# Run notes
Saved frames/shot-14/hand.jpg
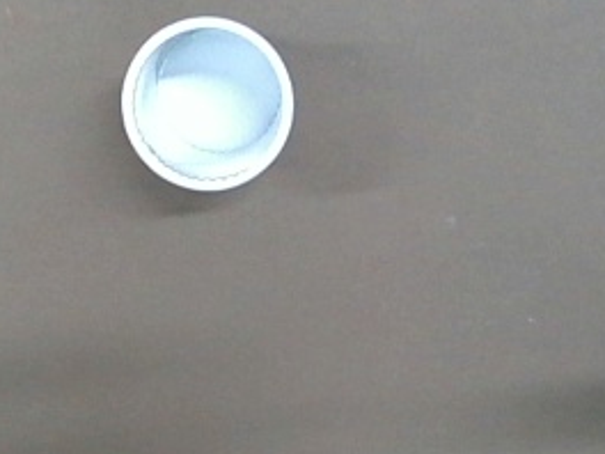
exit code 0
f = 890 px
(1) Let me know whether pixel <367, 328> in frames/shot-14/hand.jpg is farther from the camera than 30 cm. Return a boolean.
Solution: true
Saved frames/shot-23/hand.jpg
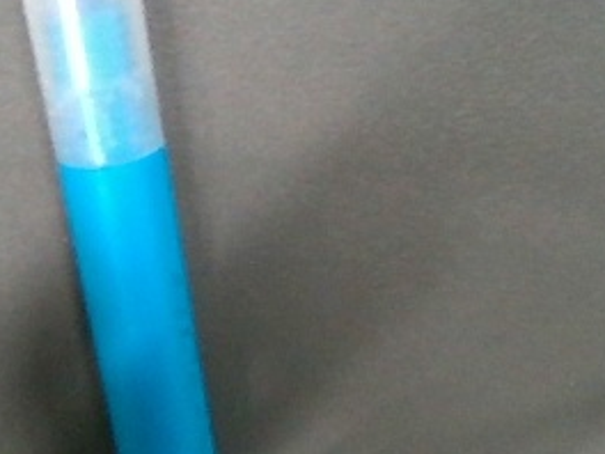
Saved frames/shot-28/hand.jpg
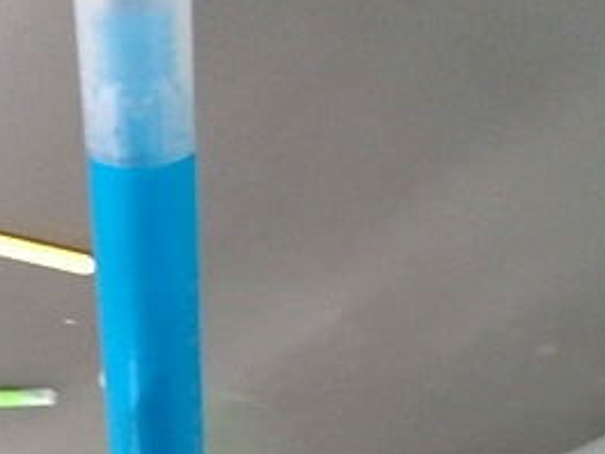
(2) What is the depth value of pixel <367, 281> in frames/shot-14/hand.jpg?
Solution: ~59.2 cm
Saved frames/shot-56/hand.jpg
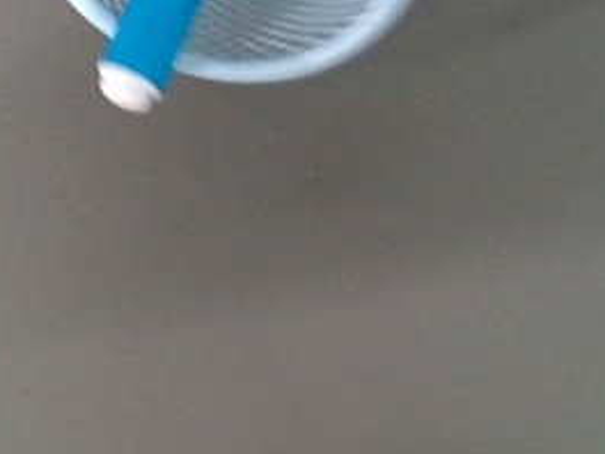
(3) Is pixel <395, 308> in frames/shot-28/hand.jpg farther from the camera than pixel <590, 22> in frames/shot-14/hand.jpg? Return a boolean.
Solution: true
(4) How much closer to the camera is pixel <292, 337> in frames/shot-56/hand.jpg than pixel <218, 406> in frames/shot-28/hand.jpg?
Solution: 41.9 cm
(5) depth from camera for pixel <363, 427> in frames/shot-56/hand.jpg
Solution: ~50.8 cm
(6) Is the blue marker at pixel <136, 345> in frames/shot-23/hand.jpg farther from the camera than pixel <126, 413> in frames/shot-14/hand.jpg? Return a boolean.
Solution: false
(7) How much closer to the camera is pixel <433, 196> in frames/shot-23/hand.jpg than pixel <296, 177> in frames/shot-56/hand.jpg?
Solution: 23.4 cm
